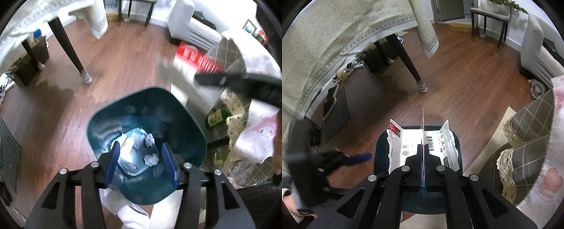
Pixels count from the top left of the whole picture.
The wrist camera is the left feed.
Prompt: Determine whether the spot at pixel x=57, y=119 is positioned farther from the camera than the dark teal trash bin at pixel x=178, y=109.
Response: Yes.

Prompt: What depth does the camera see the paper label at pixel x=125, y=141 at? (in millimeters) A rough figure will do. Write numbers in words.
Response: Four hundred twenty-nine millimetres.

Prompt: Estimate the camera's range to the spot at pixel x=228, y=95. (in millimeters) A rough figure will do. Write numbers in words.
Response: One hundred eighty-one millimetres.

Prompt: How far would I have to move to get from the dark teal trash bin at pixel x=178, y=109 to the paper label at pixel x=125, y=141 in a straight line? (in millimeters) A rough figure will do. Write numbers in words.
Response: Two hundred fifty-two millimetres.

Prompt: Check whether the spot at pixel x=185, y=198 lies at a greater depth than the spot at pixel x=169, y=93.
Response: No.

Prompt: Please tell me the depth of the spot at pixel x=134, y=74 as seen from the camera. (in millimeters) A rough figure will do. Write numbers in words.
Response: Six hundred thirty-nine millimetres.

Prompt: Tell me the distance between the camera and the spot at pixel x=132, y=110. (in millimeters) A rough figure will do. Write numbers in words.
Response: Three hundred thirty-six millimetres.

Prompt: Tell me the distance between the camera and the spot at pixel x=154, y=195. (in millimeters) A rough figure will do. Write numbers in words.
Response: One hundred eighty-seven millimetres.

